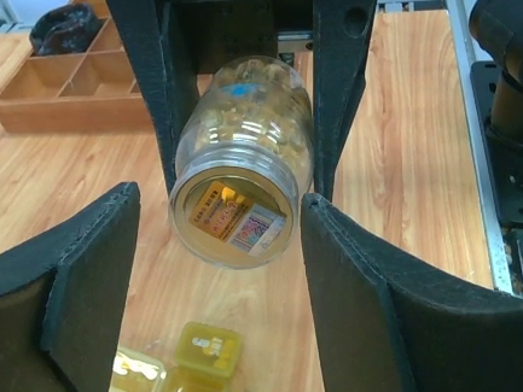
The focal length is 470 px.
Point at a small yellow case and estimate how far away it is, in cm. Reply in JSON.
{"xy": [209, 349], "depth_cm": 30.6}
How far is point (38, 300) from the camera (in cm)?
7.1
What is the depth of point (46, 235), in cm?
9.9
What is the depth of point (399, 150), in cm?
42.6
